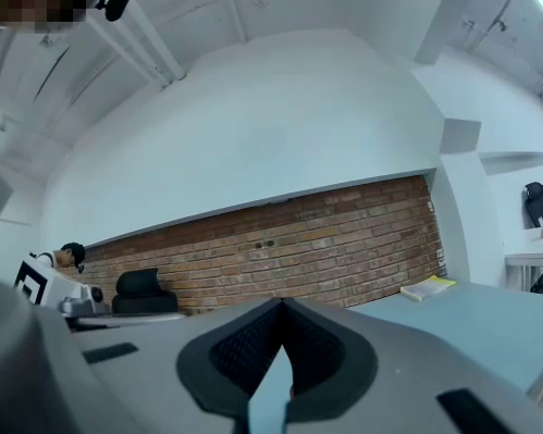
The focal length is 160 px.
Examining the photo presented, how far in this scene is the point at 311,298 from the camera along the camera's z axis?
83.5cm

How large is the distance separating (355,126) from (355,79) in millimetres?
455

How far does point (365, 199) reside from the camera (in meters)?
0.871

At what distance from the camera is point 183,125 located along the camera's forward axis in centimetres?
104.1

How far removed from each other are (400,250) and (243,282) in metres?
0.948

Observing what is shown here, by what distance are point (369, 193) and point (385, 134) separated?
36.9 cm

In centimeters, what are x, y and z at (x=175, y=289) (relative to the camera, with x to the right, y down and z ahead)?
(-66.0, 49.2, 99.4)

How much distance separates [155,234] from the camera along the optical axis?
109.7 centimetres

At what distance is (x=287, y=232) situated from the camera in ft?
3.034

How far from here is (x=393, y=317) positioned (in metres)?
0.538

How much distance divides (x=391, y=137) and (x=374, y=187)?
318mm

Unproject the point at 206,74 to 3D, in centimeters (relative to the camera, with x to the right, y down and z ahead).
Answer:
(-59.2, -123.8, 113.3)

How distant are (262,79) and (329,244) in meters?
1.219

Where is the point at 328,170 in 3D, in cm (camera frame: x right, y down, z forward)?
(29.0, -24.4, 80.2)

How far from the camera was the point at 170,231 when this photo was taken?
107.3 cm

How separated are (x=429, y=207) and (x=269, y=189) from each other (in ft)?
3.327

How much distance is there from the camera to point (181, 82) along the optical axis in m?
1.185

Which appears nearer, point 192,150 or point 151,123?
point 192,150

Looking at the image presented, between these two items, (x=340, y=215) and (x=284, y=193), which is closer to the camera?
(x=284, y=193)

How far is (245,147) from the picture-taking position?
90.6 cm

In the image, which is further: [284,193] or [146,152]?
[146,152]
